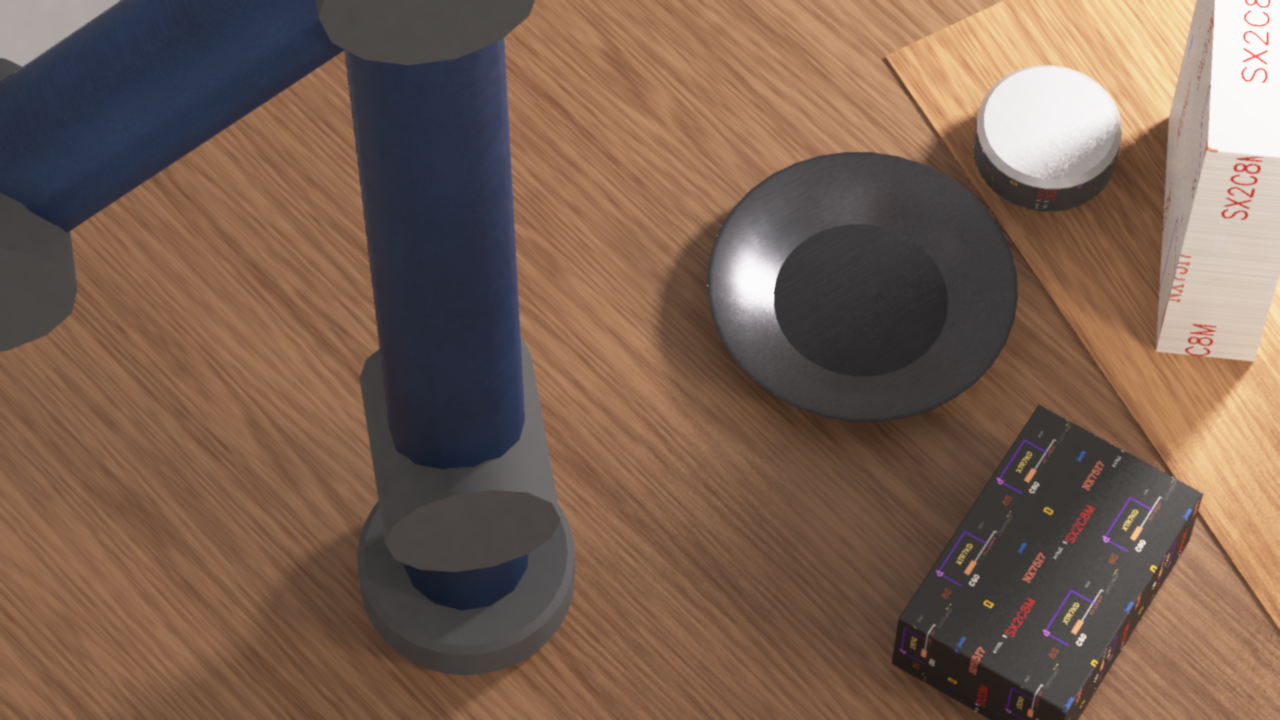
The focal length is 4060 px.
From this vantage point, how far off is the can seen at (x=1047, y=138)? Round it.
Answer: 237 centimetres
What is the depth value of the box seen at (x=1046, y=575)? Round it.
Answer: 221 centimetres
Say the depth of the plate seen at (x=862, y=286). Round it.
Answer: 236 centimetres
